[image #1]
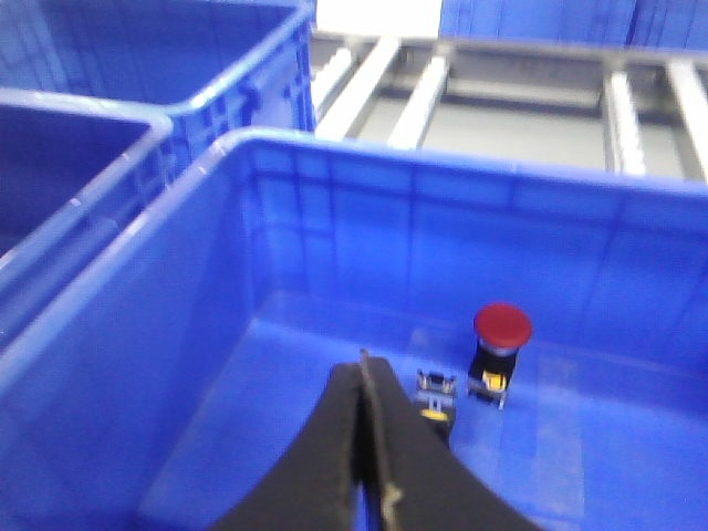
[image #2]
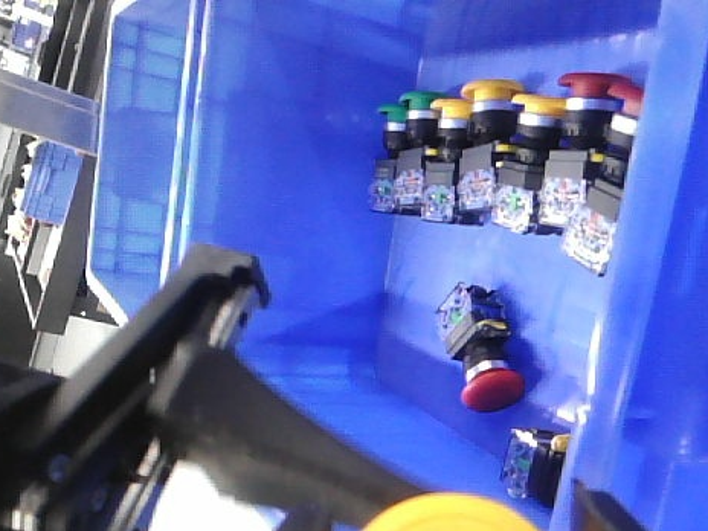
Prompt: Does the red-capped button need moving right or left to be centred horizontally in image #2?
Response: Left.

